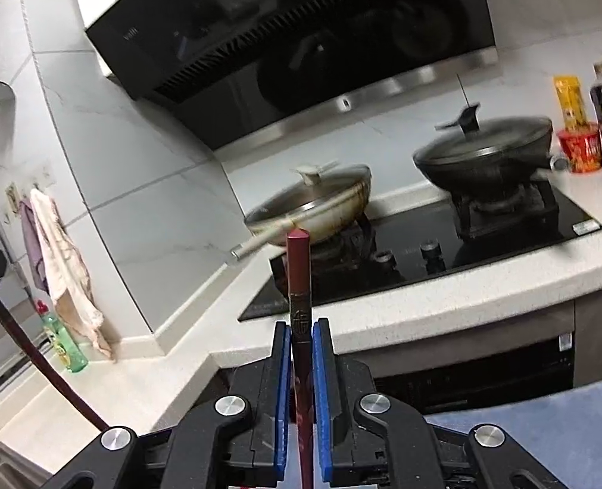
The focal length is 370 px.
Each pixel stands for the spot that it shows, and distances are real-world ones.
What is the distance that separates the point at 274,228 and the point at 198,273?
1.153 feet

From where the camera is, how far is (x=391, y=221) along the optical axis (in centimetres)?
97.9

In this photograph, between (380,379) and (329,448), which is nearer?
(329,448)

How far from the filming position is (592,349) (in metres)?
0.482

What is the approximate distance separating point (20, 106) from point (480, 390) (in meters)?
1.147

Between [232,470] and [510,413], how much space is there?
431mm

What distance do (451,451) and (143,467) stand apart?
0.212 ft

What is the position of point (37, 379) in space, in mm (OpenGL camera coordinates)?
(-754, -385, -806)

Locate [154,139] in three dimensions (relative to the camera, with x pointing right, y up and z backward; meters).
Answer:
(-0.397, 0.283, -0.919)

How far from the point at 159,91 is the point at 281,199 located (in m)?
0.455

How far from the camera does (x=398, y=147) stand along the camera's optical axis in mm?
1015

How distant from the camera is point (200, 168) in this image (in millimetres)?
1083

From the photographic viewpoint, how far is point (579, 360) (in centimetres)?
49.8

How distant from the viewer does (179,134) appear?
40.13 inches

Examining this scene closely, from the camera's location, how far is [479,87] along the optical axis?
2.872 feet

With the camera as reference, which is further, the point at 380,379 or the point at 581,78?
the point at 581,78

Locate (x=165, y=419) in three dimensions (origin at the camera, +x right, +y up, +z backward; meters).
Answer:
(-0.230, -0.297, -0.549)

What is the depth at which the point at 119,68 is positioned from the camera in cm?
76.3

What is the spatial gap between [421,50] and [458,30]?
4.41 inches

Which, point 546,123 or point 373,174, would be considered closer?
point 546,123

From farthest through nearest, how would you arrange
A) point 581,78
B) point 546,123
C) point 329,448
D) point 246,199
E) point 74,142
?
point 246,199
point 581,78
point 74,142
point 546,123
point 329,448

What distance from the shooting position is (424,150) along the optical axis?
73.6cm

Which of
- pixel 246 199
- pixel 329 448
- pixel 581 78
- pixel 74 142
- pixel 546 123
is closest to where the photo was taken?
pixel 329 448
